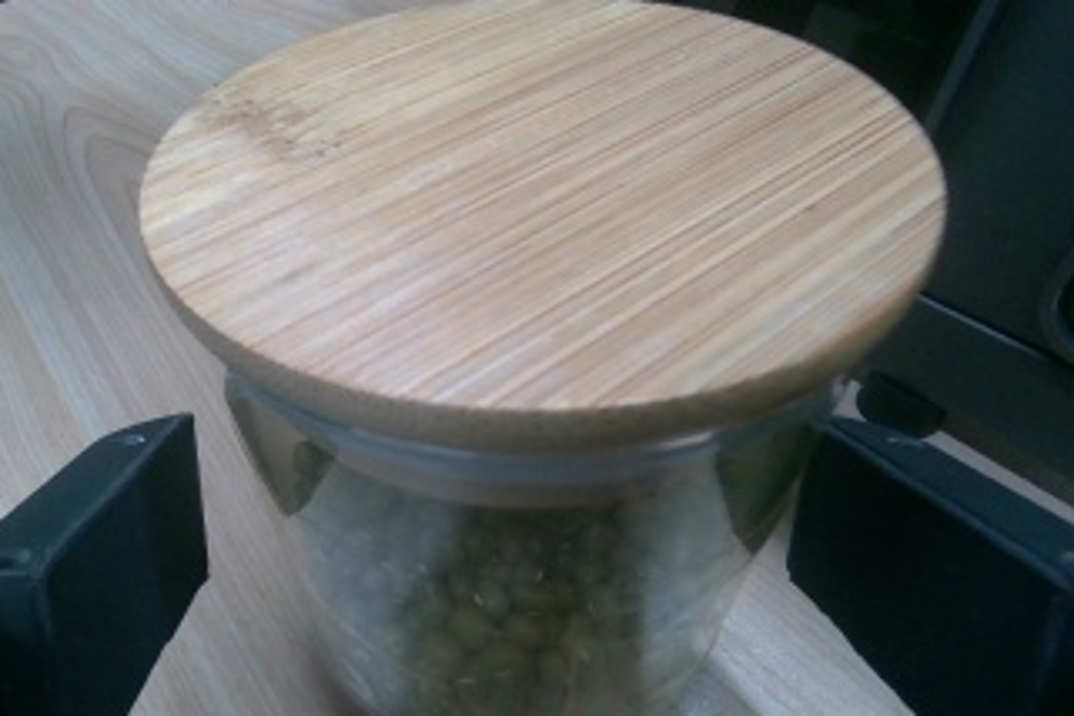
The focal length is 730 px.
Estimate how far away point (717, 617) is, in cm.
9.9
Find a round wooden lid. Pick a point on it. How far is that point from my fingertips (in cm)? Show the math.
Where the fingertips would meet: pixel (494, 444), depth ≈ 11.2 cm
Round wooden lid: pixel (540, 225), depth ≈ 6.4 cm
Ahead = object depth - fingertip depth = 6.4 - 11.2 = -4.8 cm
Right of the fingertips ≈ 0.0 cm
Down from the fingertips ≈ -2.2 cm
Distance = √(ahead² + right² + down²) = √((-4.8)² + 0.0² + (-2.2)²) = 5.3 cm
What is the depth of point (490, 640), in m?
0.084
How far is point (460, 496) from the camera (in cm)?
6.3
